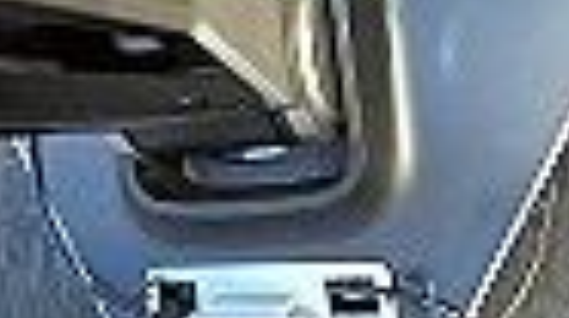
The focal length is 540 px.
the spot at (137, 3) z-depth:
249 millimetres.
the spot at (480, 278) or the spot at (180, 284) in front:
The spot at (480, 278).
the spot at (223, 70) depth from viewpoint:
320 millimetres.
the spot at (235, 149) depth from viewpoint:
450 millimetres.
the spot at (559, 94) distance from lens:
375 millimetres.
